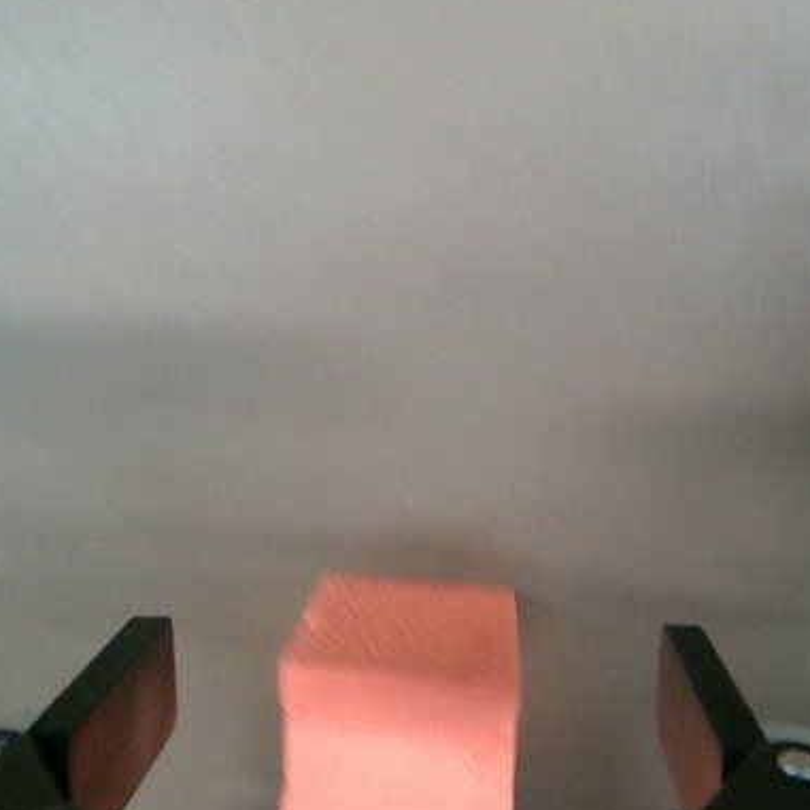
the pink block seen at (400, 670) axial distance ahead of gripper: 3.8 cm
